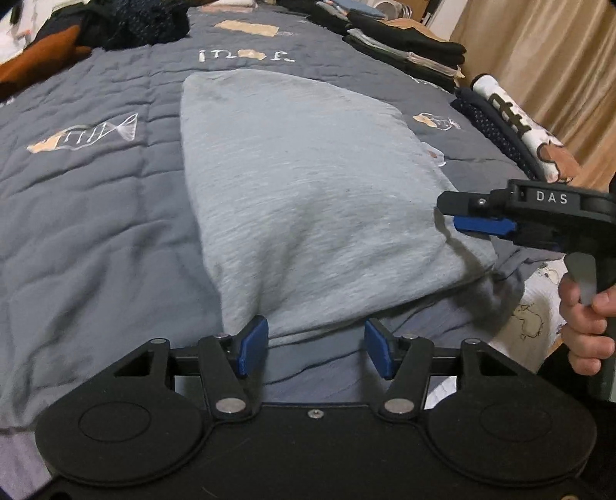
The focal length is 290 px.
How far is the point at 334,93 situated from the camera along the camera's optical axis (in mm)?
283

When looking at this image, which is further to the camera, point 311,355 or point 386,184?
point 386,184

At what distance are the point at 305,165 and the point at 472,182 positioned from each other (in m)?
0.277

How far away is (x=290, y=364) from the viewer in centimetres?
15.3

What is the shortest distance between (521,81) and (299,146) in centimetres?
157.3

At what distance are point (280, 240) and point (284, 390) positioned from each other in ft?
0.269

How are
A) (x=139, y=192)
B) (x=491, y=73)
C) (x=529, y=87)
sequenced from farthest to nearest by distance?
(x=491, y=73)
(x=529, y=87)
(x=139, y=192)

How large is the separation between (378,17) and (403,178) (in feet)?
3.865

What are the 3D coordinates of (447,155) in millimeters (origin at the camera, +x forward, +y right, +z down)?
(379, 196, -147)

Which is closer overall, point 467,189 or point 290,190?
point 290,190

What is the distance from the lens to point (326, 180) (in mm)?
176

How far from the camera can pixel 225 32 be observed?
575mm

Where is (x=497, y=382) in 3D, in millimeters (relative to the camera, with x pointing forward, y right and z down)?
(60, 48, 34)

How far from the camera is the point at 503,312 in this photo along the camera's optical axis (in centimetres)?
24.3

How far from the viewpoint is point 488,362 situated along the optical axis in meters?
0.077

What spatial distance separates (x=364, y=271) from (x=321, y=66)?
518 millimetres

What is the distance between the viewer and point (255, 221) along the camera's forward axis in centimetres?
15.0

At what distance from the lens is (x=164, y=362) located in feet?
0.243

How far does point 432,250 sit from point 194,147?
191mm

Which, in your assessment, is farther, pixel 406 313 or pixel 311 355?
pixel 406 313

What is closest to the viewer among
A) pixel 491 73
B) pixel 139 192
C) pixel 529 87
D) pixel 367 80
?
pixel 139 192

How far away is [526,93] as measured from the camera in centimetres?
100.2

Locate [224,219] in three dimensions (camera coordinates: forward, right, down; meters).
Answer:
(0.151, -0.050, -0.019)
